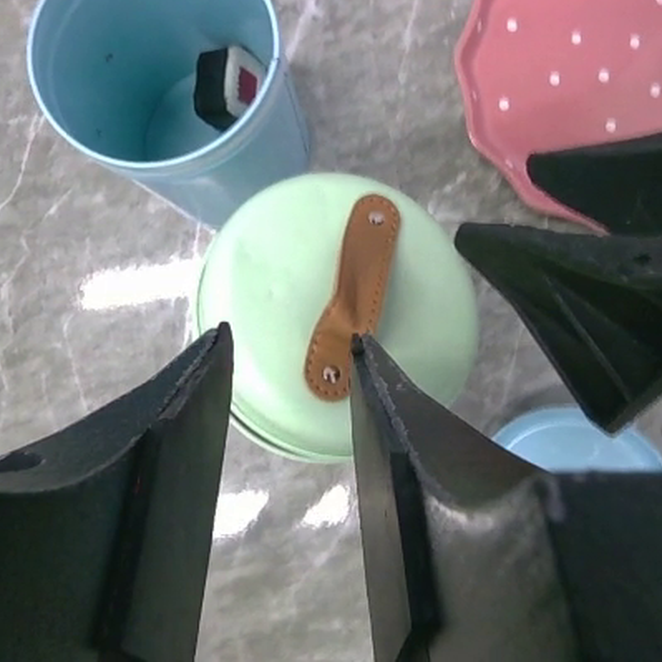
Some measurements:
Does the pink dotted plate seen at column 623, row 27 appear on the left or right relative to the tool tip?
right
from the fingertips, is the blue lid seen at column 556, row 438 under 15 centimeters away
Reply YES or NO.
NO
If I'm looking through this camera, how far away is the green lid seen at column 269, row 272 (cm)?
23.1
How far forward is the pink dotted plate, measured from the fingertips along where the gripper points (cm)?
29.2
